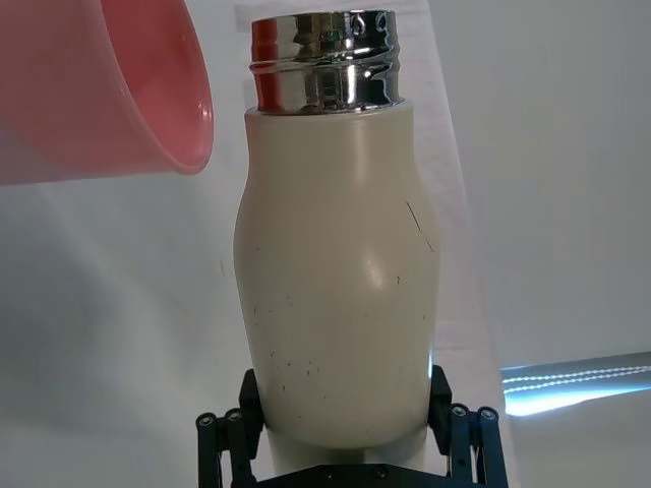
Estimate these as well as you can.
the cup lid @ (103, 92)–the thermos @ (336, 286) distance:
72 millimetres.
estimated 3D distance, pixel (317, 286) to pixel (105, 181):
163 millimetres.
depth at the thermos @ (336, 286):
110 millimetres.
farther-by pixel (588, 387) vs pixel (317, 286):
644 millimetres.
